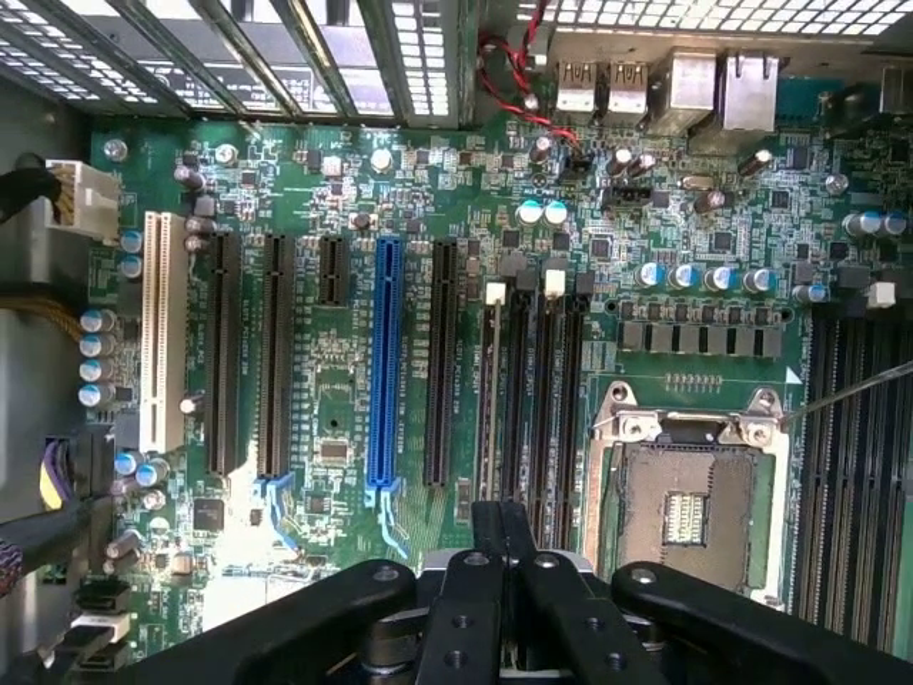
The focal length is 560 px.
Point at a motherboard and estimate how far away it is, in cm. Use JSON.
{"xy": [378, 331], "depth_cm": 20.7}
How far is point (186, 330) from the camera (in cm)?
21.1
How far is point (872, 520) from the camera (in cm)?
21.2
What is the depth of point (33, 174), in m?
0.16
